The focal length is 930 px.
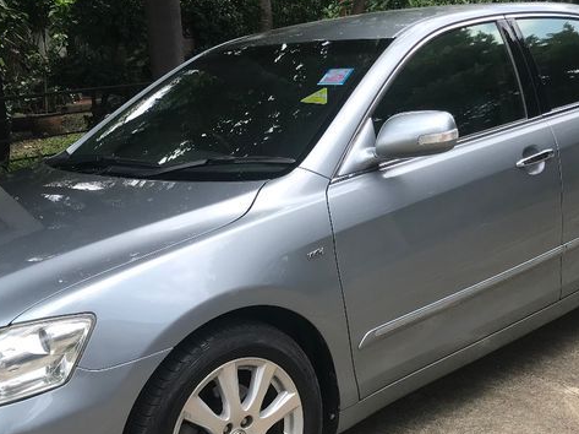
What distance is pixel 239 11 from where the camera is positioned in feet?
39.5

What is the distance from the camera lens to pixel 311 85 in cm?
354

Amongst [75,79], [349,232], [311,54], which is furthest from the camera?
[75,79]

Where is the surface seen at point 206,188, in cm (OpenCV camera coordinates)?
(-28, -10, 312)

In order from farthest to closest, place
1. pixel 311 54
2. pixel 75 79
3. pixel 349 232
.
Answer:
pixel 75 79 > pixel 311 54 > pixel 349 232

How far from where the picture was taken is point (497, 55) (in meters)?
3.93

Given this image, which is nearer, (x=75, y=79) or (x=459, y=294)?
(x=459, y=294)

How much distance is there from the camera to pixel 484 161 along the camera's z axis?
143 inches

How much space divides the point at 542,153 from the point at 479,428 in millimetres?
1145

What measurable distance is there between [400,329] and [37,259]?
1.30 m

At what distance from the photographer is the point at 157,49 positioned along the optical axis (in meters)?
6.70

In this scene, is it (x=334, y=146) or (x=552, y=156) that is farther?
(x=552, y=156)

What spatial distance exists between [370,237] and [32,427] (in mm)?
1320

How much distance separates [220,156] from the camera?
11.1ft

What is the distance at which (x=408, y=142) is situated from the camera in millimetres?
3162

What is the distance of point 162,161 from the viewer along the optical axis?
350cm

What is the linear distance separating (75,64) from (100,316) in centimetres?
944

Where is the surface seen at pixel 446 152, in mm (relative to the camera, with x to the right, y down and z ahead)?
(593, -242, 3530)

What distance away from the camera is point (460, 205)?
3.49 metres

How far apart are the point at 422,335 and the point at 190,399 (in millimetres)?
1066

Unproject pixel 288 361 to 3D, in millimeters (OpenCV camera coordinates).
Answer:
(-4, 453, 2908)

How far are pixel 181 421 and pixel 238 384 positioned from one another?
0.22 m

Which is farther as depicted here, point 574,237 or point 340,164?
point 574,237
